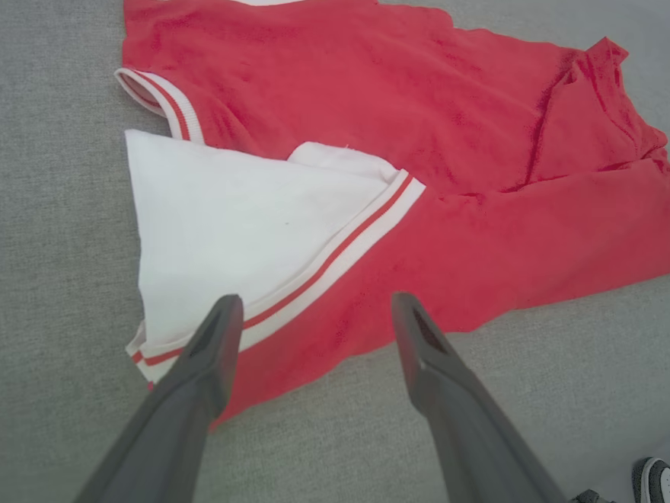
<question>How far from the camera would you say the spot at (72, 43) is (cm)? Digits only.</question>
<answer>20.3</answer>
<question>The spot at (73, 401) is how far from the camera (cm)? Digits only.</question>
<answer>15.2</answer>
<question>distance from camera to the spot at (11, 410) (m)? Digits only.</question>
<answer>0.144</answer>
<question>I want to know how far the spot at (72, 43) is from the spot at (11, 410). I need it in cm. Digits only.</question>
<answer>19.5</answer>
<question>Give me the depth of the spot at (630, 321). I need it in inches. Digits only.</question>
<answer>11.0</answer>
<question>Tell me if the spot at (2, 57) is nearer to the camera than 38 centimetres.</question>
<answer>Yes</answer>
